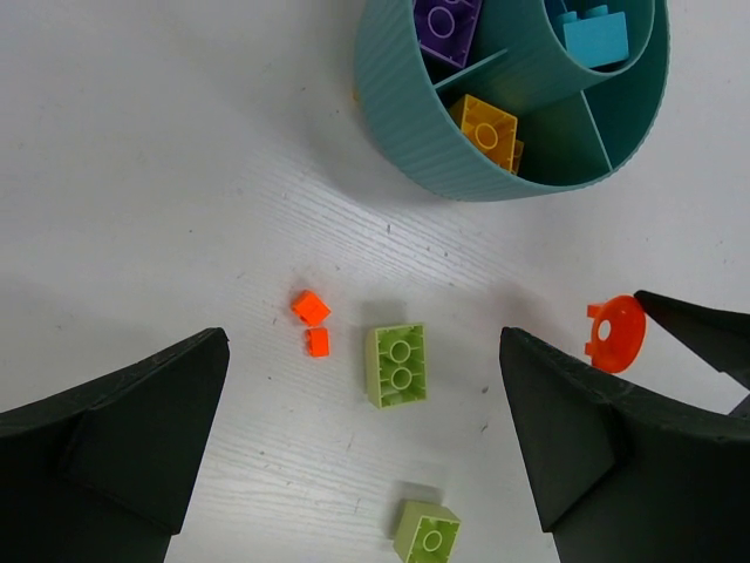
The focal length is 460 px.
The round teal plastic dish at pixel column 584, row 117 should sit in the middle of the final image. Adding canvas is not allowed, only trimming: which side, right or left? left
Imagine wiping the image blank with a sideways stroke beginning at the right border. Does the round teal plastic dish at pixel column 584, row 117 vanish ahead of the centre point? yes
